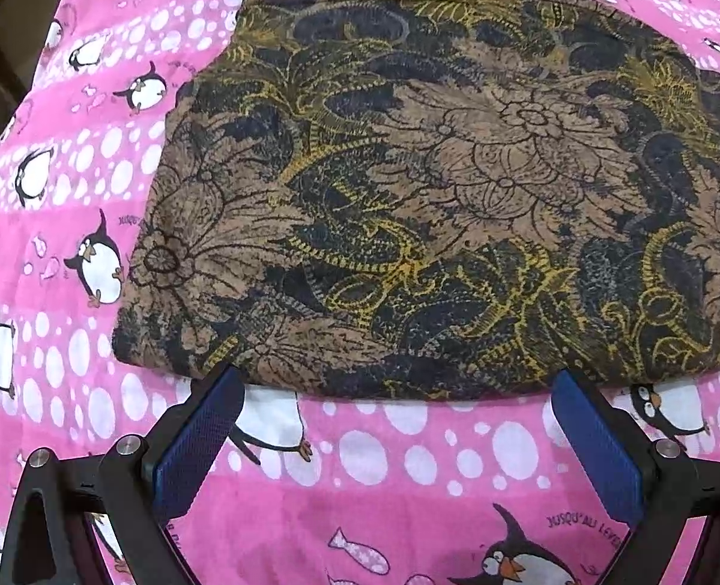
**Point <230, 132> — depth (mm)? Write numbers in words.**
one hundred sixty-eight millimetres

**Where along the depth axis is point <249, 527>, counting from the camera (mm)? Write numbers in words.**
one hundred twenty-seven millimetres

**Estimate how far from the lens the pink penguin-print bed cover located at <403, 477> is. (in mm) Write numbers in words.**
one hundred thirty-one millimetres

